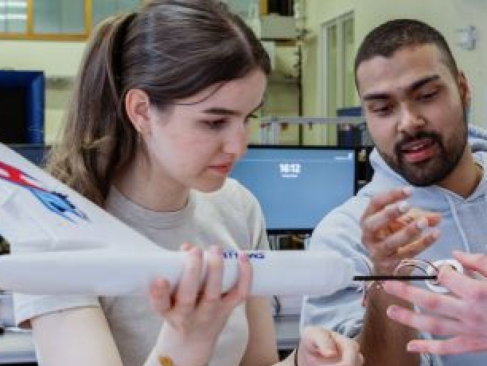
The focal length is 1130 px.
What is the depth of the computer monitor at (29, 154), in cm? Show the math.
Opposite edges: (9, 146), (47, 157)
Physical size ≈ 12.5 cm
Size in pixels = √((47 - 9)² + (157 - 146)²) = 40 px
Depth = focal length · physical size / size in pixels = 1130 · 12.5 / 40 = 353.1 cm
